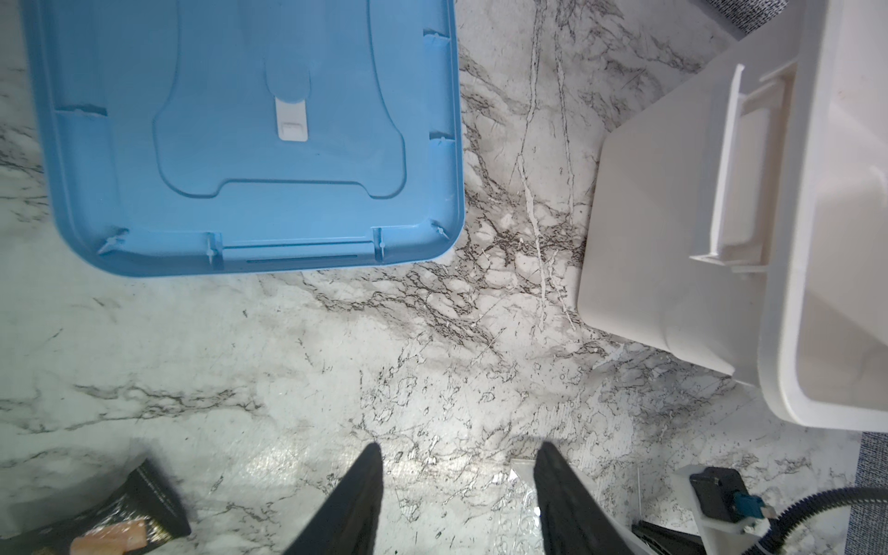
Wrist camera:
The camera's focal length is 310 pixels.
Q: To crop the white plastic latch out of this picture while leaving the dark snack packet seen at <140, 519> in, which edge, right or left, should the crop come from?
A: right
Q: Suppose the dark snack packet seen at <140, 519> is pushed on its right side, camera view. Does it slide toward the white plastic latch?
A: no
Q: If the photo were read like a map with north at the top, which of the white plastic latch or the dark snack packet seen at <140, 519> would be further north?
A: the white plastic latch
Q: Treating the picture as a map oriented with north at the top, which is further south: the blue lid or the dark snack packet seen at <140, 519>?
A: the dark snack packet
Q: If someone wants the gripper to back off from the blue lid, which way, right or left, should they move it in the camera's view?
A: right
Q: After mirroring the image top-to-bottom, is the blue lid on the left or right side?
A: left
